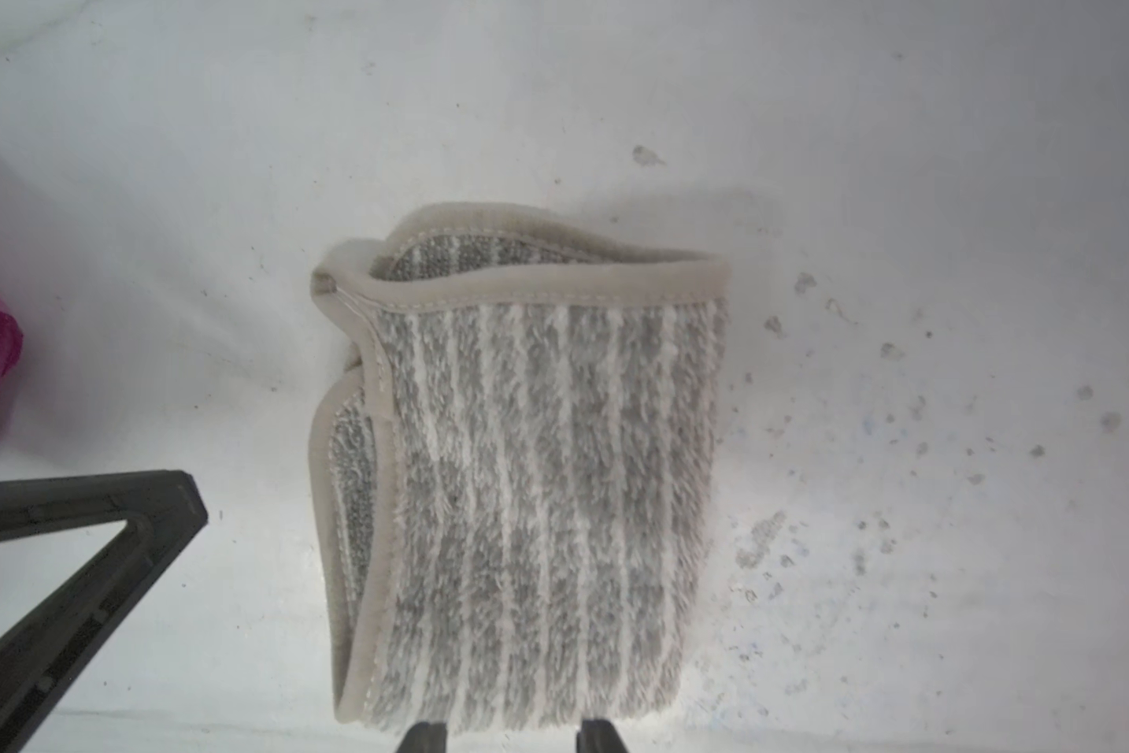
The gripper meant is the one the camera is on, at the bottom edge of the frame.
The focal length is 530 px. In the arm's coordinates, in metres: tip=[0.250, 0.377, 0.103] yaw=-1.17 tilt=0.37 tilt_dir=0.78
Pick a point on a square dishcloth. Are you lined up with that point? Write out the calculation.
Square dishcloth: at (535, 499)
Going straight down, the gripper lands at: (553, 590)
Error right in the image ≈ -0.006 m
Error up in the image ≈ 0.026 m
Image right, in the arm's axes = (cos(yaw), sin(yaw)) = (cos(-1.17), sin(-1.17)) = (0.390, -0.921)
Image up, in the arm's axes = (-sin(yaw), cos(yaw)) = (0.921, 0.390)
Move = error right × image right + error up × image up = -0.006 × (0.390, -0.921) + 0.026 × (0.921, 0.390) = (0.022, 0.016) m
Goal = tip + move = (0.250, 0.377) + (0.022, 0.016) = (0.272, 0.393) m
Length of the move = √(0.022² + 0.016²) = 0.027 m
Lined up (within 0.02 m)? 0.027 ≥ 0.02, so no
